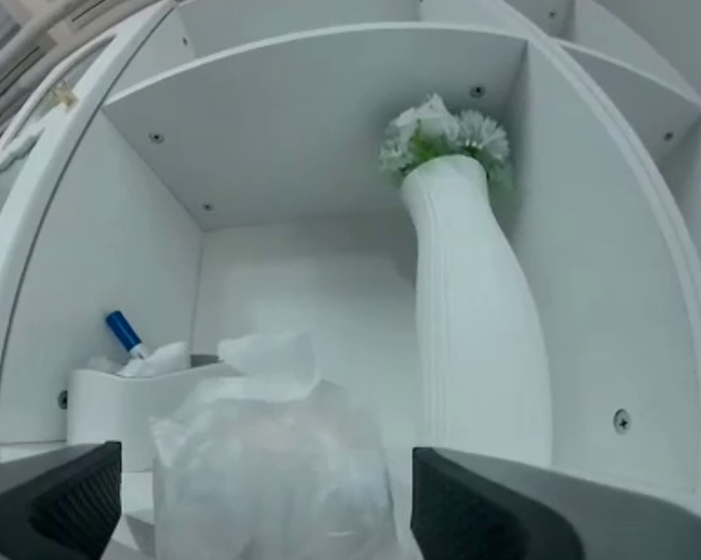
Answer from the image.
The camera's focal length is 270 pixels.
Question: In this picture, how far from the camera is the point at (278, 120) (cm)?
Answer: 24.2 cm

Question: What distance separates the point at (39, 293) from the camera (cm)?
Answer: 11.1 cm

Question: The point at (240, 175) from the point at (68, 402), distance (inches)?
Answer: 11.3 in

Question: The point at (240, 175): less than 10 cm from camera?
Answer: nope

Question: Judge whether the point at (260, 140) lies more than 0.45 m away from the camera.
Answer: nope

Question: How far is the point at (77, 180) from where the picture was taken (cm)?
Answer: 15.0 cm

